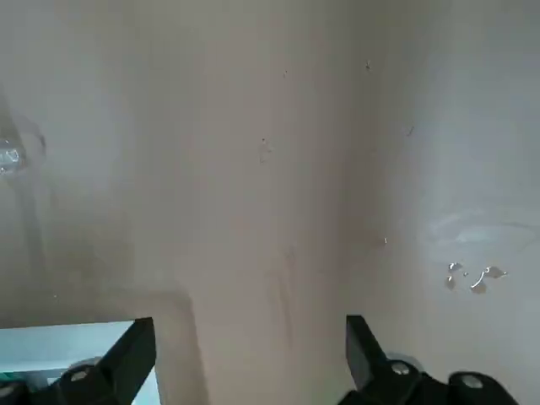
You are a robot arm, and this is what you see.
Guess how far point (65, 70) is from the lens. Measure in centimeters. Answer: 38.9cm.
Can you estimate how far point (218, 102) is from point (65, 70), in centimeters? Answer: 18.6cm.
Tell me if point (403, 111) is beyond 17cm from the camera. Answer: Yes.
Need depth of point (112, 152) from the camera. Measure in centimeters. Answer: 41.8cm.
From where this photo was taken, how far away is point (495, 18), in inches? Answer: 15.4in.
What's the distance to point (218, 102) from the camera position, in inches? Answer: 16.0in.
